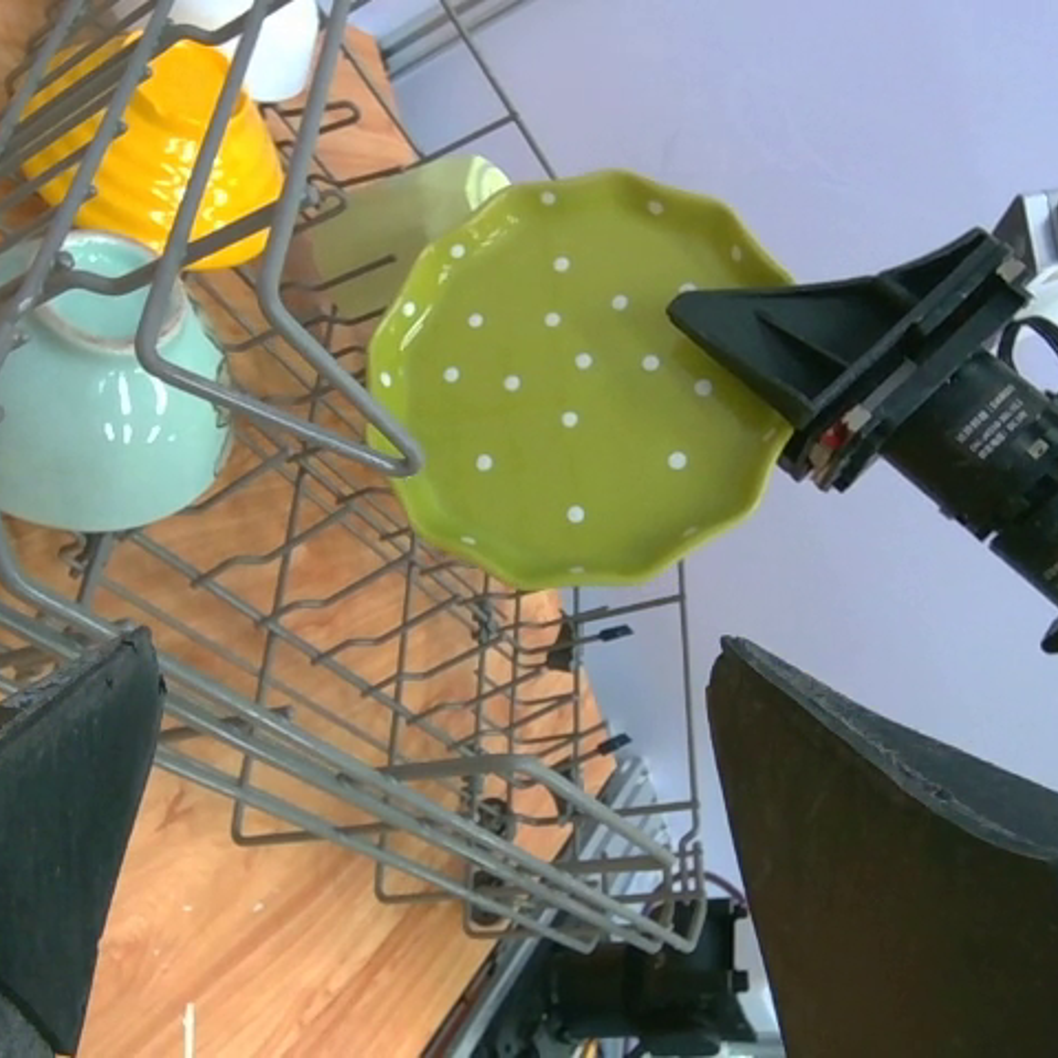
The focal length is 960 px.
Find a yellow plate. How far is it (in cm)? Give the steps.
Pixel: (598, 439)
Endpoints: (576, 179), (582, 583)
Apparent size = sqrt((582 - 576)^2 + (583 - 179)^2) = 404 px
Physical size: about 17.8 cm
Distance = focal length * physical size / apparent size = 960 * 17.8 / 404 = 42.3 cm
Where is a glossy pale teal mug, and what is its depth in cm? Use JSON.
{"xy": [104, 446], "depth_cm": 32.1}
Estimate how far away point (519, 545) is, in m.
0.400
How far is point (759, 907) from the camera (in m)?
0.125
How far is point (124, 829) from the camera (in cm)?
13.0
